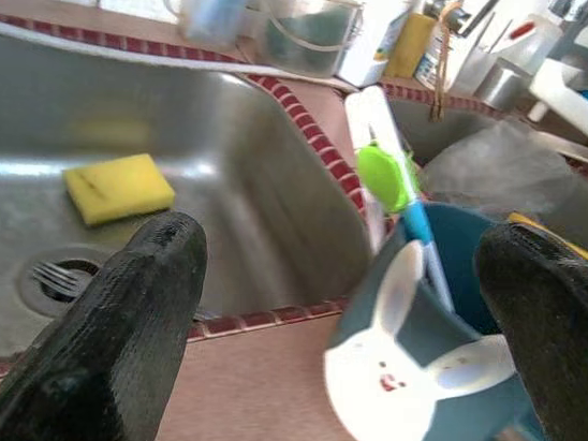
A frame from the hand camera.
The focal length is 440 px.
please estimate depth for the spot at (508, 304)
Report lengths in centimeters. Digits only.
8.7
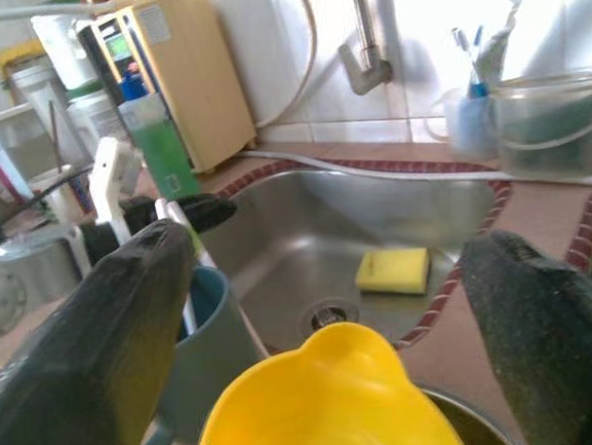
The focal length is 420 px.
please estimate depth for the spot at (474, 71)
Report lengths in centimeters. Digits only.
44.3
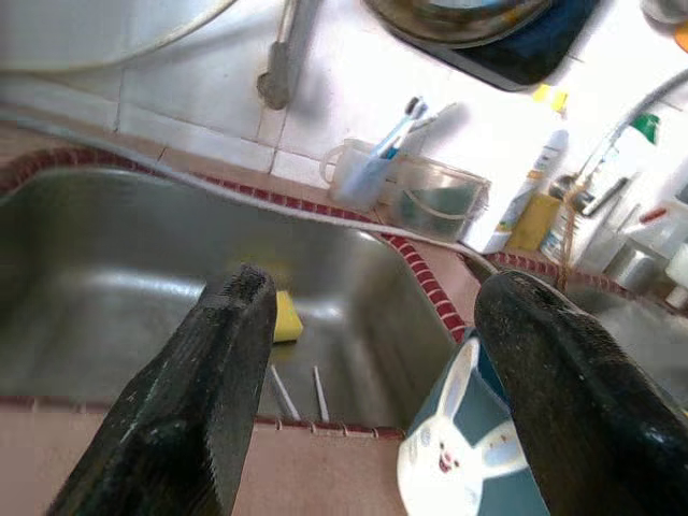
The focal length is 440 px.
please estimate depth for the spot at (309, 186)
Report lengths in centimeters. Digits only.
59.6
